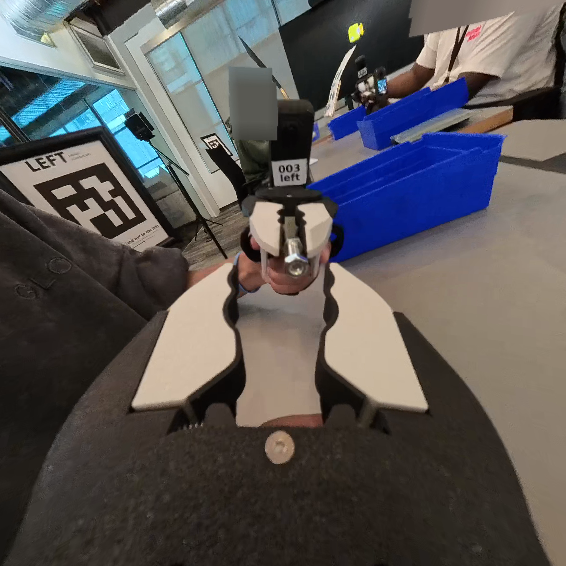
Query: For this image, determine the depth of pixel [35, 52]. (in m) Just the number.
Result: 2.419
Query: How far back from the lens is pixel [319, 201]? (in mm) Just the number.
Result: 242
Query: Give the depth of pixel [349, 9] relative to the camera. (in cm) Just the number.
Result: 275.1
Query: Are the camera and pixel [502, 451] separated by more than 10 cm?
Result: No
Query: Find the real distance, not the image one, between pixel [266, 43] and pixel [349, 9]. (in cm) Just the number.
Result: 163.1
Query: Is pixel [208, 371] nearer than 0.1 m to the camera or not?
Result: Yes
